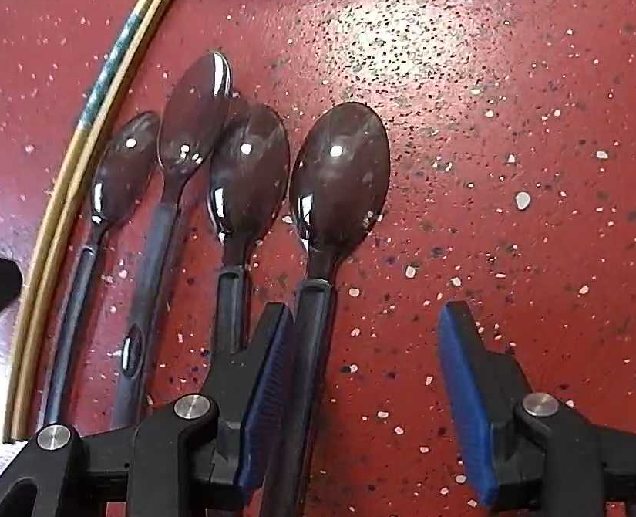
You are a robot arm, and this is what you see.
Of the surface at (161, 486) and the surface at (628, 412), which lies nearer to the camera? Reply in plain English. Comparing the surface at (161, 486) and the surface at (628, 412), the smaller distance from the camera belongs to the surface at (161, 486).
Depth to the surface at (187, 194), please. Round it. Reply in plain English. Seen from the camera, the surface at (187, 194) lies at a depth of 17 centimeters.
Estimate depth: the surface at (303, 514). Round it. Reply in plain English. The scene depth at the surface at (303, 514) is 13 centimeters.
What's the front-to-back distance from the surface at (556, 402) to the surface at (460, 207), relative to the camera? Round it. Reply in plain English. How much farther the surface at (460, 207) is than the surface at (556, 402) from the camera: 6 centimeters.
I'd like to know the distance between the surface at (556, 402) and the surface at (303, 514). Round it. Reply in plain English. distance from the surface at (556, 402) to the surface at (303, 514) is roughly 9 centimeters
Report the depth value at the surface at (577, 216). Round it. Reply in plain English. Along the camera's viewing axis, the surface at (577, 216) is 12 centimeters out.
